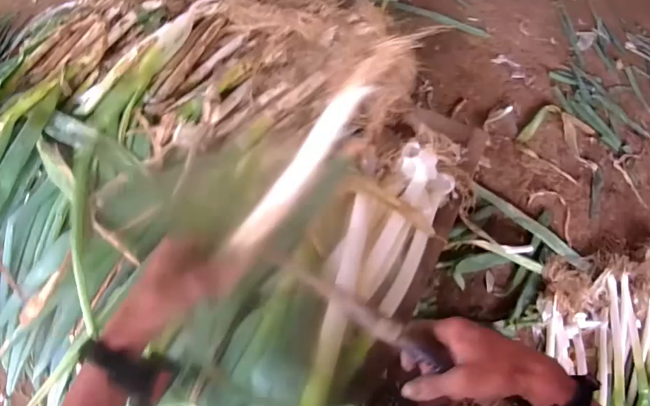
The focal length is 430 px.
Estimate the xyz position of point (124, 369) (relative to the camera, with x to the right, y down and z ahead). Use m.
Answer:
(-0.180, 0.146, 0.338)

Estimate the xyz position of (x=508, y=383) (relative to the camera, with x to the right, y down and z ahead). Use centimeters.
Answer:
(15.2, 14.5, 31.1)

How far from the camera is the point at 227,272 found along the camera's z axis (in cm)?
39.5

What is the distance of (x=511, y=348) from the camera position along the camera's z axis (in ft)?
1.09

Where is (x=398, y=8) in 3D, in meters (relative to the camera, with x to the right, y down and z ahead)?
(0.238, -0.636, 1.299)

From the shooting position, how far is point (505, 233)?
945 millimetres

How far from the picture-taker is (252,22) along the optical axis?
712 mm

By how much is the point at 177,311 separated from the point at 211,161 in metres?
0.30

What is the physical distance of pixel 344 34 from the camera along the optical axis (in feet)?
2.60

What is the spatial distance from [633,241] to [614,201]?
0.437ft

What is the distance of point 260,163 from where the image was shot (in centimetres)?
56.4

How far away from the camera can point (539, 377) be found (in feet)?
1.02

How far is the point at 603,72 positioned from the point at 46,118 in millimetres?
1578

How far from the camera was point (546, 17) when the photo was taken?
1.35 metres

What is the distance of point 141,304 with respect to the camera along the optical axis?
0.35 metres
